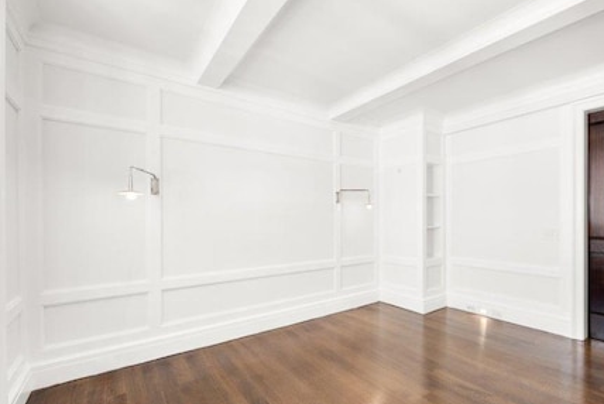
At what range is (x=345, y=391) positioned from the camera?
238cm

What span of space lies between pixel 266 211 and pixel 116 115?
1715mm

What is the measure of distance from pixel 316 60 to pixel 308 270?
251cm

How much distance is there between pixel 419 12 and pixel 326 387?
299 cm

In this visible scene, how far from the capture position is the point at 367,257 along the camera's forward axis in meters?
4.88

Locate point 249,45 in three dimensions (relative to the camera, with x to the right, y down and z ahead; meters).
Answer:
(-0.39, -1.23, 2.78)

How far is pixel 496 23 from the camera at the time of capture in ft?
8.06

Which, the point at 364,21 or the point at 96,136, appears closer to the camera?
the point at 364,21

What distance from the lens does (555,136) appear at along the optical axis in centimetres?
345

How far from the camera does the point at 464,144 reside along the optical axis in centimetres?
446

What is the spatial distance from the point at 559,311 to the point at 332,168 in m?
3.31

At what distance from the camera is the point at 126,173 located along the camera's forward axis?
3.20 meters

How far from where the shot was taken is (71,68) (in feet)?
10.1

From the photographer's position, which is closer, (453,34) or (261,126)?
(453,34)

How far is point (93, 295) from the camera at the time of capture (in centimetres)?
298

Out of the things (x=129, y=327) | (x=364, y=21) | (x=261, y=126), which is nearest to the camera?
(x=364, y=21)

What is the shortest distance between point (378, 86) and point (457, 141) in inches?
66.4

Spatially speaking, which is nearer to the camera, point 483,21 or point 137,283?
point 483,21

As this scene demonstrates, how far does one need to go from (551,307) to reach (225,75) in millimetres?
4369

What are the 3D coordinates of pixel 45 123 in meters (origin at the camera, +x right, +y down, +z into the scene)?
(-2.04, -0.61, 2.95)

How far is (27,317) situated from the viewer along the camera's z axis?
2.73 metres

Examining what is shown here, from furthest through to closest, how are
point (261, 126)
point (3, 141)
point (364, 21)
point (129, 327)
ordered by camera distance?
point (261, 126) → point (129, 327) → point (364, 21) → point (3, 141)

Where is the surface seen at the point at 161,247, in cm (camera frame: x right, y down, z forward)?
(-134, 48, 331)
